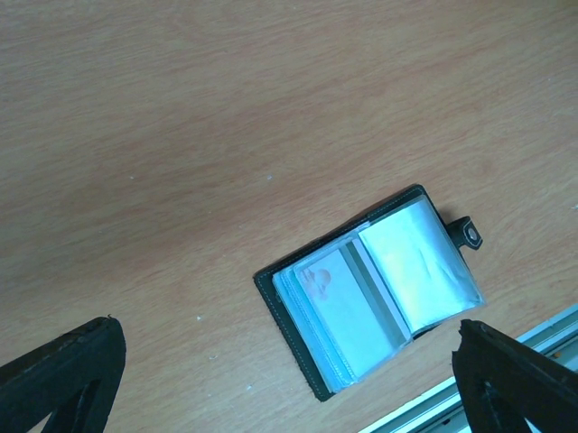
Grasp planning: width of the wallet? Report lengths in centimetres. Round it. Say it as you would aloud.

ten centimetres

What length does the wallet have? Report lengths in centimetres. Round it. Say it as you would aloud.

sixteen centimetres

